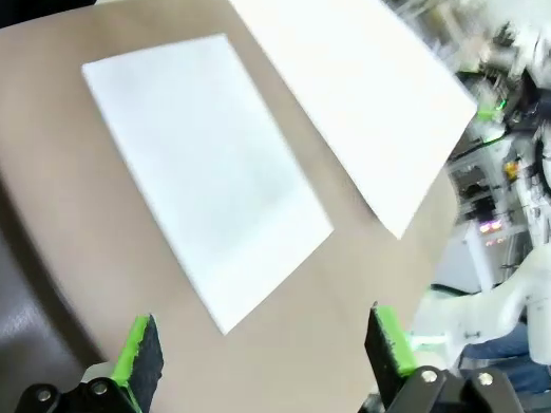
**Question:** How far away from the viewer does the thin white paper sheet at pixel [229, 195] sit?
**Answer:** 41.1 centimetres

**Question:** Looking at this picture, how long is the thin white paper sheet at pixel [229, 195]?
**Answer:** 30.1 centimetres

